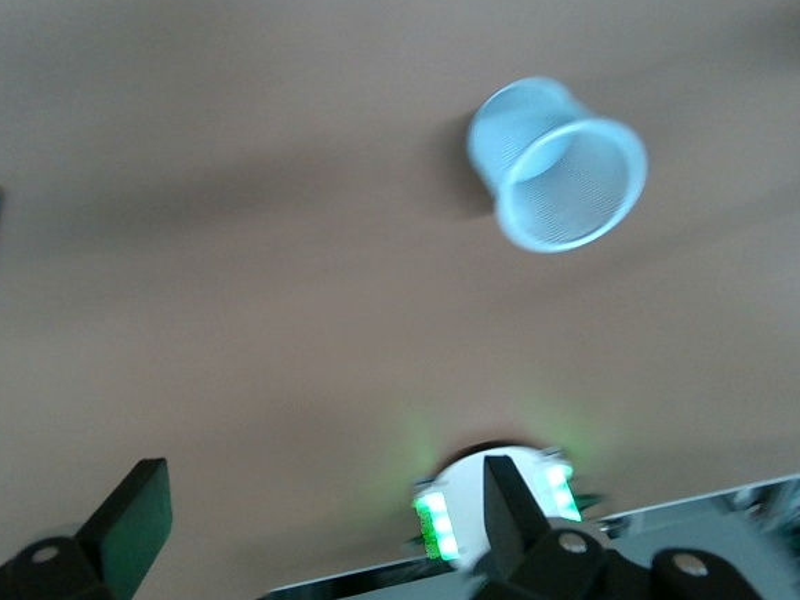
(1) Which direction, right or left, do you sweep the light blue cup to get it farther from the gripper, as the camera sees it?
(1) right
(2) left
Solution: 1
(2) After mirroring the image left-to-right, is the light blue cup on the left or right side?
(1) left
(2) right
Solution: 1
